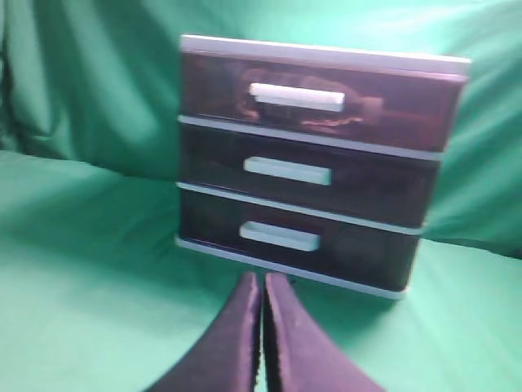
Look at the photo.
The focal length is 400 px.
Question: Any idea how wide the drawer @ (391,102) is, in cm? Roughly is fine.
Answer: My estimate is 9cm.

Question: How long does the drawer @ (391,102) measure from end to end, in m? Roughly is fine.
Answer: It's 0.31m long.

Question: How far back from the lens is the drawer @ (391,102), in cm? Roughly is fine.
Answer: Depth: 42cm.

